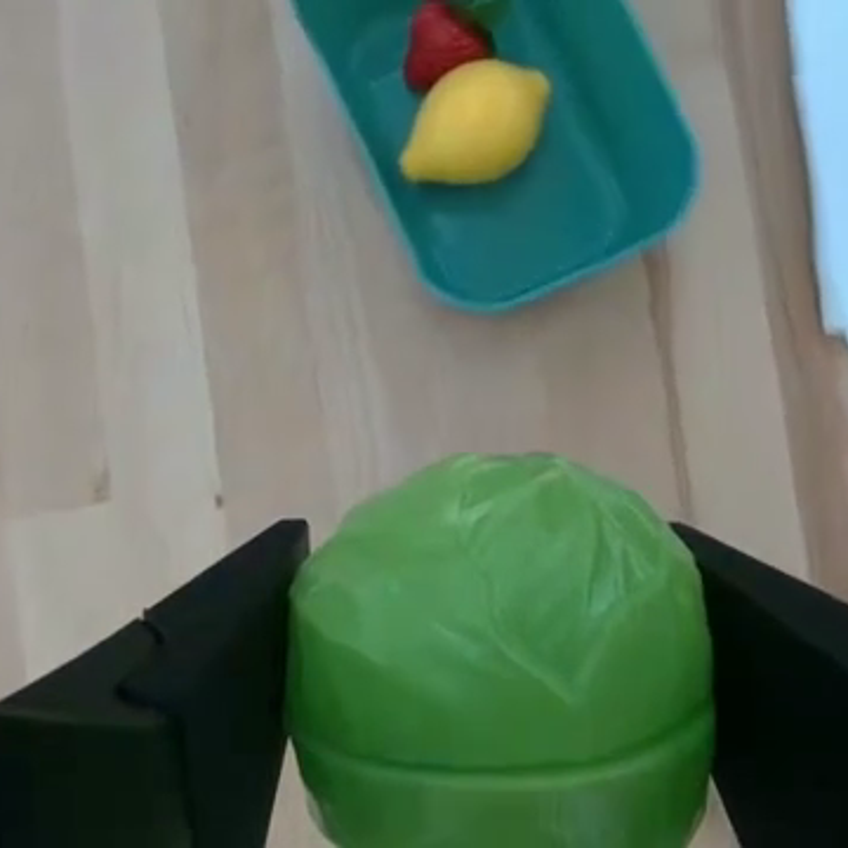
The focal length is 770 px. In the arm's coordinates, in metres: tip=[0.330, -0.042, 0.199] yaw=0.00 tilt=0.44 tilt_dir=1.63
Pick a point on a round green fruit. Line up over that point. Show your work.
Round green fruit: at (502, 637)
Spot straight below the gripper: (493, 564)
Error right in the image ≈ -0.002 m
Error up in the image ≈ -0.004 m
Image right, in the arm's axes = (cos(yaw), sin(yaw)) = (cos(0.00), sin(0.00)) = (1.000, 0.000)
Image up, in the arm's axes = (-sin(yaw), cos(yaw)) = (0.000, 1.000)
Move = error right × image right + error up × image up = -0.002 × (1.000, 0.000) + (-0.004) × (0.000, 1.000) = (-0.002, -0.004) m
New position = tip + move = (0.330, -0.042) + (-0.002, -0.004) = (0.328, -0.046) m
Length of the move = √((-0.002)² + (-0.004)²) = 0.004 m
Already lined up (within 0.02 m)? 0.004 < 0.02, so yes
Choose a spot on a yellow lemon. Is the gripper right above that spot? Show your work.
Yellow lemon: at (474, 126)
Spot straight below the gripper: (493, 564)
Error right in the image ≈ 0.004 m
Error up in the image ≈ 0.145 m
Image right, in the arm's axes = (cos(yaw), sin(yaw)) = (cos(0.00), sin(0.00)) = (1.000, 0.000)
Image up, in the arm's axes = (-sin(yaw), cos(yaw)) = (0.000, 1.000)
Move = error right × image right + error up × image up = 0.004 × (1.000, 0.000) + 0.145 × (0.000, 1.000) = (0.004, 0.145) m
New position = tip + move = (0.330, -0.042) + (0.004, 0.145) = (0.334, 0.103) m
Length of the move = √(0.004² + 0.145²) = 0.145 m
Lined up (within 0.02 m)? 0.145 ≥ 0.02, so no
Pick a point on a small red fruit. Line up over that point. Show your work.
Small red fruit: at (441, 43)
Spot straight below the gripper: (493, 564)
Error right in the image ≈ -0.008 m
Error up in the image ≈ 0.182 m
Image right, in the arm's axes = (cos(yaw), sin(yaw)) = (cos(0.00), sin(0.00)) = (1.000, 0.000)
Image up, in the arm's axes = (-sin(yaw), cos(yaw)) = (0.000, 1.000)
Move = error right × image right + error up × image up = -0.008 × (1.000, 0.000) + 0.182 × (0.000, 1.000) = (-0.008, 0.182) m
New position = tip + move = (0.330, -0.042) + (-0.008, 0.182) = (0.322, 0.140) m
Length of the move = √((-0.008)² + 0.182²) = 0.182 m
Already lined up (within 0.02 m)? 0.182 ≥ 0.02, so no
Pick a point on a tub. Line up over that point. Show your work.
Tub: at (608, 213)
Spot straight below the gripper: (493, 564)
Error right in the image ≈ 0.060 m
Error up in the image ≈ 0.125 m
Image right, in the arm's axes = (cos(yaw), sin(yaw)) = (cos(0.00), sin(0.00)) = (1.000, 0.000)
Image up, in the arm's axes = (-sin(yaw), cos(yaw)) = (0.000, 1.000)
Move = error right × image right + error up × image up = 0.060 × (1.000, 0.000) + 0.125 × (0.000, 1.000) = (0.060, 0.125) m
New position = tip + move = (0.330, -0.042) + (0.060, 0.125) = (0.390, 0.083) m
Length of the move = √(0.060² + 0.125²) = 0.139 m
Already lined up (within 0.02 m)? 0.139 ≥ 0.02, so no
